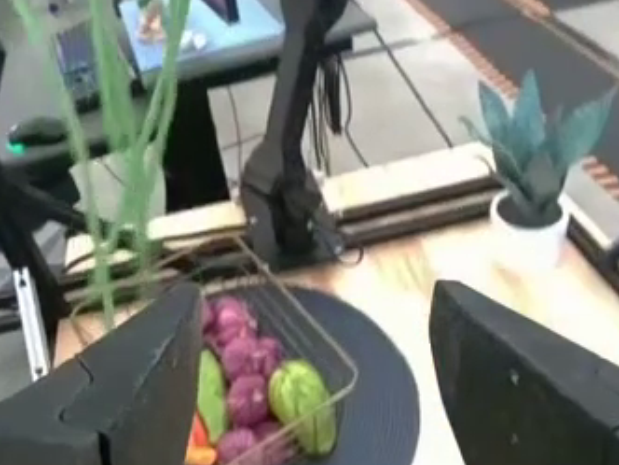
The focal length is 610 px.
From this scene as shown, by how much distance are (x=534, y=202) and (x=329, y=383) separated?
0.338 metres

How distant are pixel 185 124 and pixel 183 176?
12.6 cm

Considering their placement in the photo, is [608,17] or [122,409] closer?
[122,409]

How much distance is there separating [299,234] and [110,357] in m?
0.804

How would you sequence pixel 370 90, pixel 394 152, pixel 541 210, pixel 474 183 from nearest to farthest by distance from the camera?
pixel 541 210 → pixel 474 183 → pixel 394 152 → pixel 370 90

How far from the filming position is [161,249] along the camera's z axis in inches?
35.16

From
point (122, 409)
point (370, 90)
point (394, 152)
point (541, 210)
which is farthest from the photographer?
point (370, 90)

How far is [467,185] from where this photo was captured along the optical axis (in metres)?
0.952

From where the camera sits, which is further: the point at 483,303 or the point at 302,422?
the point at 302,422

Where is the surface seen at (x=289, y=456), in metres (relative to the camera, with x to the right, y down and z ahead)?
(-0.023, 0.237, 0.651)

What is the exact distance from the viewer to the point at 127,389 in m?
0.067

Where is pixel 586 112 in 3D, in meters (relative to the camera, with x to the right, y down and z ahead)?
(0.325, -0.142, 0.733)

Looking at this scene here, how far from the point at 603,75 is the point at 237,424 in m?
2.696

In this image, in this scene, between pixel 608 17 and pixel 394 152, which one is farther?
pixel 608 17

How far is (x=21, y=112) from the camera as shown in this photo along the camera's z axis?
117.6 cm

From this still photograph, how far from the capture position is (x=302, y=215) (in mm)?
843

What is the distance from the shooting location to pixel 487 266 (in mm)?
846

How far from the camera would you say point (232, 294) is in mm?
852

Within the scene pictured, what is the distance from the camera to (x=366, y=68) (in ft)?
9.939

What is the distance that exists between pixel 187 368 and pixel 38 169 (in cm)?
109.9

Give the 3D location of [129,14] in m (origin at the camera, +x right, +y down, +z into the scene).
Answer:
(-0.401, -0.486, 1.288)

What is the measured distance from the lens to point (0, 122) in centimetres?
116.2

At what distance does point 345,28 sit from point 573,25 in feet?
8.132
